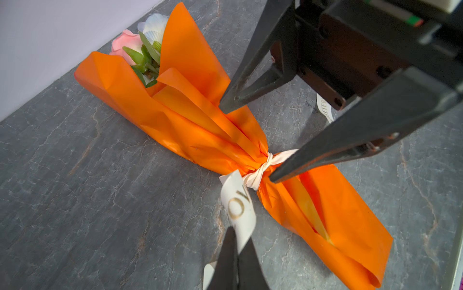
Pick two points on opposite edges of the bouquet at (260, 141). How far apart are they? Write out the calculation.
Physical size ≈ 47.9 cm
Endpoints: (120, 35), (392, 241)
Size in the image = √((392 - 120)² + (241 - 35)²) = 341 px
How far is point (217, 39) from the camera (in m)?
0.373
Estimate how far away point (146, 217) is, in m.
0.243
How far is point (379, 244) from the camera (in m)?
0.174
